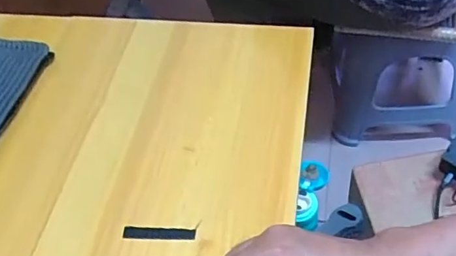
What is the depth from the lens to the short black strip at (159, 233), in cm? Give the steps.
Edges: (123, 232), (195, 235)
Real span across the line of sight ≈ 6.2 cm
Apparent span = √((195 - 123)² + (235 - 232)²) = 72 px
Focal length ≈ 500 px
Depth = focal length · real span / apparent span = 500 · 6.2 / 72 = 43.1 cm
